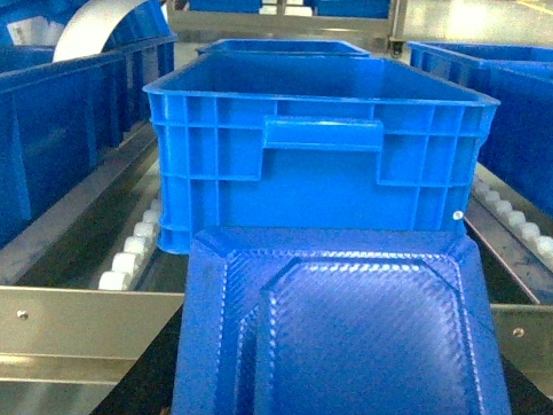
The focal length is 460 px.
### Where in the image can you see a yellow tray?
I'd need a view that shows the yellow tray, and this one doesn't.

